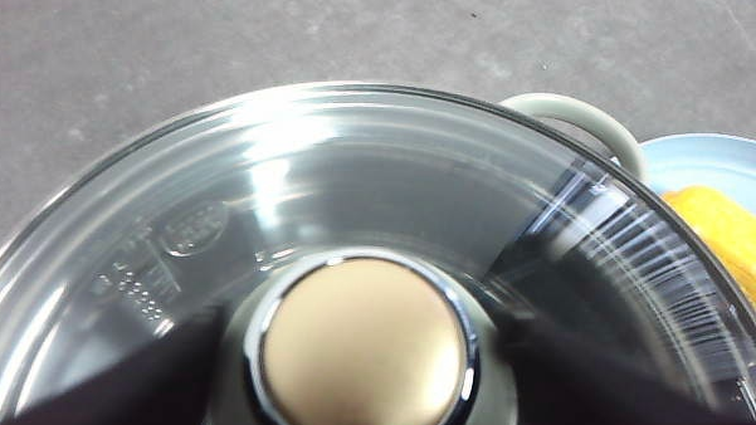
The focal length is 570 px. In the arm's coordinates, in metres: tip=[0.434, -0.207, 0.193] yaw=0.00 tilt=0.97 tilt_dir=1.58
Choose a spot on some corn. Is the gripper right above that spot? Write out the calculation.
Corn: at (715, 216)
Going straight down, the gripper lands at: (362, 317)
Offset right in the image ≈ 0.185 m
Offset up in the image ≈ 0.114 m
Image right, in the arm's axes = (cos(yaw), sin(yaw)) = (cos(0.00), sin(0.00)) = (1.000, 0.000)
Image up, in the arm's axes = (-sin(yaw), cos(yaw)) = (0.000, 1.000)
Move = offset right × image right + offset up × image up = 0.185 × (1.000, 0.000) + 0.114 × (0.000, 1.000) = (0.185, 0.114) m
Goal = tip + move = (0.434, -0.207) + (0.185, 0.114) = (0.619, -0.093) m
Length of the move = √(0.185² + 0.114²) = 0.217 m
Lined up (within 0.02 m)? 0.217 ≥ 0.02, so no
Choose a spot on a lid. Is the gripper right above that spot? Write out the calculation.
Lid: at (257, 181)
Going straight down, the gripper lands at: (362, 317)
Offset right in the image ≈ -0.039 m
Offset up in the image ≈ 0.071 m
Image right, in the arm's axes = (cos(yaw), sin(yaw)) = (cos(0.00), sin(0.00)) = (1.000, 0.000)
Image up, in the arm's axes = (-sin(yaw), cos(yaw)) = (0.000, 1.000)
Move = offset right × image right + offset up × image up = -0.039 × (1.000, 0.000) + 0.071 × (0.000, 1.000) = (-0.039, 0.071) m
Goal = tip + move = (0.434, -0.207) + (-0.039, 0.071) = (0.395, -0.136) m
Length of the move = √((-0.039)² + 0.071²) = 0.081 m
Lined up (within 0.02 m)? 0.081 ≥ 0.02, so no
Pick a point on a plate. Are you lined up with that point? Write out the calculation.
Plate: at (718, 162)
Going straight down, the gripper lands at: (362, 317)
Offset right in the image ≈ 0.220 m
Offset up in the image ≈ 0.171 m
Image right, in the arm's axes = (cos(yaw), sin(yaw)) = (cos(0.00), sin(0.00)) = (1.000, 0.000)
Image up, in the arm's axes = (-sin(yaw), cos(yaw)) = (0.000, 1.000)
Move = offset right × image right + offset up × image up = 0.220 × (1.000, 0.000) + 0.171 × (0.000, 1.000) = (0.220, 0.171) m
Goal = tip + move = (0.434, -0.207) + (0.220, 0.171) = (0.654, -0.036) m
Length of the move = √(0.220² + 0.171²) = 0.279 m
Lined up (within 0.02 m)? 0.279 ≥ 0.02, so no
